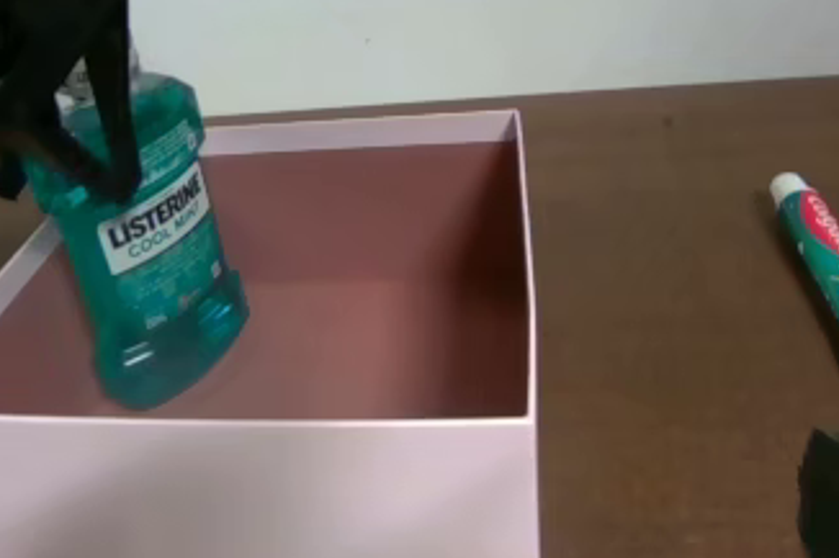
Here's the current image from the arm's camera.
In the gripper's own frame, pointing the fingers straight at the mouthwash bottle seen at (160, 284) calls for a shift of 0.083 m to the left and 0.113 m down.
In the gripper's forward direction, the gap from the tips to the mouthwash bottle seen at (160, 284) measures 0.226 m.
